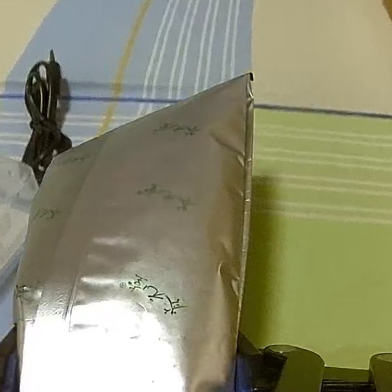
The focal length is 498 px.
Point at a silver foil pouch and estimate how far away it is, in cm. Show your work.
Location: (145, 253)
Edge pixels: (20, 262), (243, 273)
Size in the image = sqrt((243 - 20)^2 + (273 - 262)^2) = 223 px
True size ≈ 5.5 cm
Distance from the camera = focal length * true size / size in the image = 498 * 5.5 / 223 = 12.3 cm
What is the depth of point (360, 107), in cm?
25.4
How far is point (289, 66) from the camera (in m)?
0.281
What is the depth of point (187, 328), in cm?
10.6
